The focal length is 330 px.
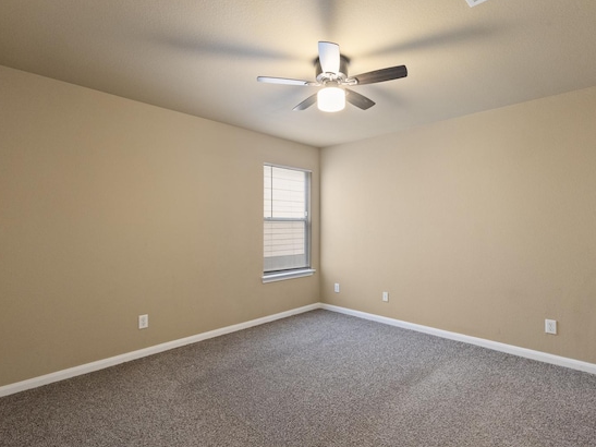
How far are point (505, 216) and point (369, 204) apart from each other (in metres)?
1.61

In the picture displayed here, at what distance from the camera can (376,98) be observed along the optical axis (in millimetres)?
2944

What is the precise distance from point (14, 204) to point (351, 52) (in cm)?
273

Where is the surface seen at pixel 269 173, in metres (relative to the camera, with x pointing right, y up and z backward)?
(-0.37, 0.66, -4.36)

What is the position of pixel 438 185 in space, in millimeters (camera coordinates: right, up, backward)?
(1607, 429, -3613)

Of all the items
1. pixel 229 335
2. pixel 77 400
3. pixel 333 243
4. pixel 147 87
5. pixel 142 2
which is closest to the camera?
pixel 142 2

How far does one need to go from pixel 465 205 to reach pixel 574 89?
4.40 feet

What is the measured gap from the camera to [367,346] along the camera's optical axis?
10.9 feet

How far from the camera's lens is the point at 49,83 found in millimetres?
2723

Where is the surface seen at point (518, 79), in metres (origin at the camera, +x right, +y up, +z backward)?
(1.77, 1.16, -2.51)

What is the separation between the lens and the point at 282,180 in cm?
452

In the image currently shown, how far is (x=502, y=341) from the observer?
3120 mm

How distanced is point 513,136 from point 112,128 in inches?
149

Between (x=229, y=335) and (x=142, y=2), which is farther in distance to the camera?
(x=229, y=335)

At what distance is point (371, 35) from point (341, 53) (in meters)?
0.27

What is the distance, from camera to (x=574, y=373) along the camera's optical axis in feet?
8.55

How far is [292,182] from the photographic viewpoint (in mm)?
4652

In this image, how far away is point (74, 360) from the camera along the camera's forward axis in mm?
2835

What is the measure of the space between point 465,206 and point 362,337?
71.8 inches

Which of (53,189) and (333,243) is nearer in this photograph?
(53,189)

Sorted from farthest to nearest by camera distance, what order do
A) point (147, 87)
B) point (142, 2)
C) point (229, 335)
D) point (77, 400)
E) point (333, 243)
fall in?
1. point (333, 243)
2. point (229, 335)
3. point (147, 87)
4. point (77, 400)
5. point (142, 2)

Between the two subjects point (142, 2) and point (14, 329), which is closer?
point (142, 2)

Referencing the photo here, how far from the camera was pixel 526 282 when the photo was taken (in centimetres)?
297
